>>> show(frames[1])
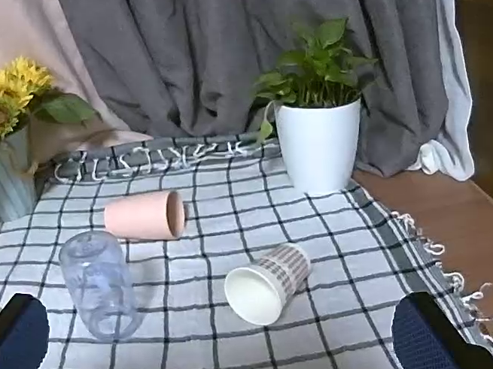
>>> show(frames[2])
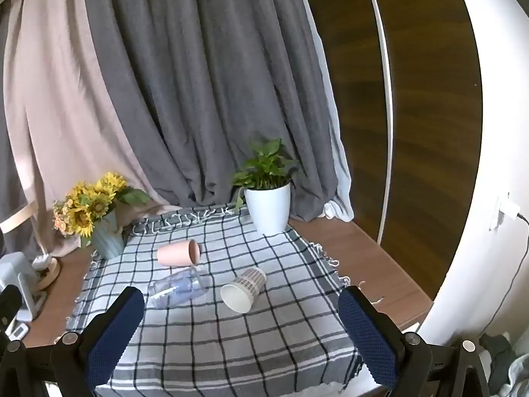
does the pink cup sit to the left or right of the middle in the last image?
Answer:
Left
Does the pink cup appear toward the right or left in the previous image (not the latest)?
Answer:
Left
